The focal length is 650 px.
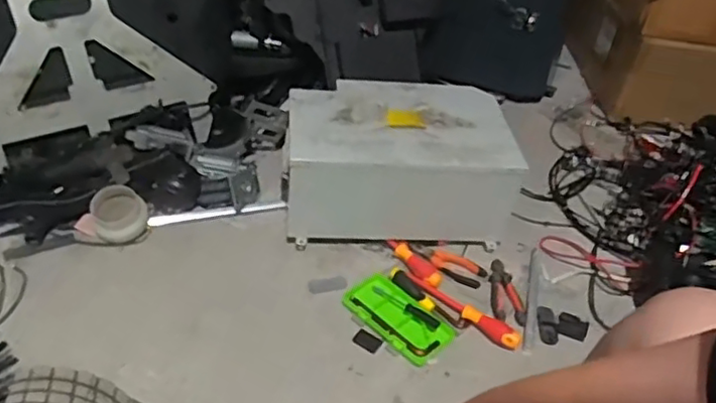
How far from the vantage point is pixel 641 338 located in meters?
0.514

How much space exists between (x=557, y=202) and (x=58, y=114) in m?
1.044

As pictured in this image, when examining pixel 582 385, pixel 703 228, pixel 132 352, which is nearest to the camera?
pixel 582 385

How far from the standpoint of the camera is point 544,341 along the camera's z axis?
1.133 metres

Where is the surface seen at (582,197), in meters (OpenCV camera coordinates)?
(0.499, -0.008, 1.442)

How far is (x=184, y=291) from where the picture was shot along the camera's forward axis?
3.674ft

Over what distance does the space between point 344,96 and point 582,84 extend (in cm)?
88.6

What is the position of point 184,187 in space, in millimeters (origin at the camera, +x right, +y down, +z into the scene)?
(-337, -26, 1254)

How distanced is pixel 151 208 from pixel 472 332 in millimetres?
652

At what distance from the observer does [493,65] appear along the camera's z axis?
173.4cm

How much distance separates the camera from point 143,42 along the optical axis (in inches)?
50.81

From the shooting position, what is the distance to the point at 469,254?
1268 mm

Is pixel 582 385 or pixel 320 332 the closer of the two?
pixel 582 385

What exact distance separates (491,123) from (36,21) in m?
0.881

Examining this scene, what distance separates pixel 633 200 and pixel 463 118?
44.0 centimetres

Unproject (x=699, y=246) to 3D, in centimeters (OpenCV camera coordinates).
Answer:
(66.5, 8.7, 126.1)

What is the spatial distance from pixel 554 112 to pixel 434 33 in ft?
1.253

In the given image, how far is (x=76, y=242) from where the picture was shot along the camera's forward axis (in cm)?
120.1

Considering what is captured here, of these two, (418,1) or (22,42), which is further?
(418,1)

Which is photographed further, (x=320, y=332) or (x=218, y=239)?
(x=218, y=239)

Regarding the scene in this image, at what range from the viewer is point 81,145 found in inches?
48.85

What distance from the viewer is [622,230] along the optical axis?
4.428 feet

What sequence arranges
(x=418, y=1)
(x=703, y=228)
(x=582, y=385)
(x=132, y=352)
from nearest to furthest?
(x=582, y=385) → (x=132, y=352) → (x=703, y=228) → (x=418, y=1)
